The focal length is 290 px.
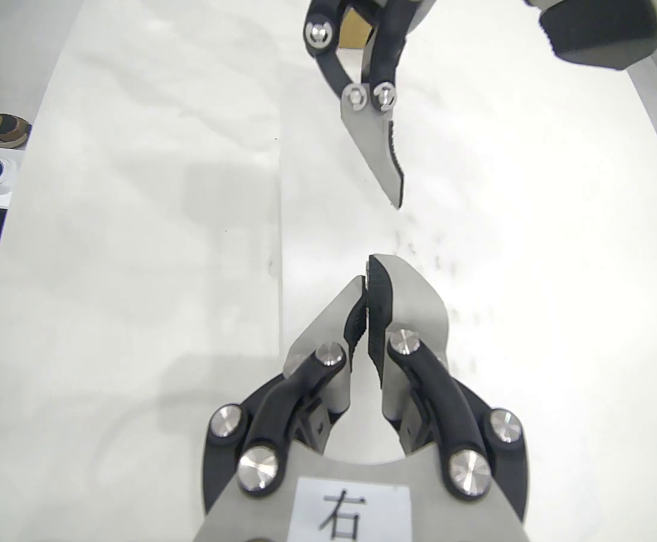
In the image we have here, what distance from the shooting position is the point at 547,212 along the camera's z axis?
8.66 inches

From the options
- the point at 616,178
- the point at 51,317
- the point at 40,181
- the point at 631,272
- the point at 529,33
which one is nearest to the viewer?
the point at 51,317

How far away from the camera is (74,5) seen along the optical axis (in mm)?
237

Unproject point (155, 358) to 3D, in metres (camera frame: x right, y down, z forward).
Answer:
(-0.096, 0.048, 0.161)

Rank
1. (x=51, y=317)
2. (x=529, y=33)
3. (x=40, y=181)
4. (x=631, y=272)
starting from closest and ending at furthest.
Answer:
(x=51, y=317)
(x=40, y=181)
(x=631, y=272)
(x=529, y=33)

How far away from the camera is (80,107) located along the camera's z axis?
204 mm

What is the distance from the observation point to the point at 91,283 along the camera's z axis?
0.169 meters

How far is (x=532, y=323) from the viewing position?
19.1 cm

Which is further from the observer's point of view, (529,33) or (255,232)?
(529,33)

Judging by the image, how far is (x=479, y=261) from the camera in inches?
7.90

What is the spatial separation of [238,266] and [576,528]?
274mm

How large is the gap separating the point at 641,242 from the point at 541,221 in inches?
4.48

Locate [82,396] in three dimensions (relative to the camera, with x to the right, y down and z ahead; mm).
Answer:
(-132, 67, 152)

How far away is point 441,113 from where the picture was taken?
23.6 cm

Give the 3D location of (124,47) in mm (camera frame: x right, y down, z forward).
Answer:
(-166, -181, 223)

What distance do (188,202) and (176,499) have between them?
0.169 metres

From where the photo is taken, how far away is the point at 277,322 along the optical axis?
173mm

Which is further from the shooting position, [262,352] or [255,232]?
[255,232]

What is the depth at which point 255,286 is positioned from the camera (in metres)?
0.178

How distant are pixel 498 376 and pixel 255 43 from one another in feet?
1.043

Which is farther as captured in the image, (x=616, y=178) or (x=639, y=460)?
(x=616, y=178)

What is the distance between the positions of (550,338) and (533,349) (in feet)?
0.057

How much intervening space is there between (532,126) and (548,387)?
0.228 m
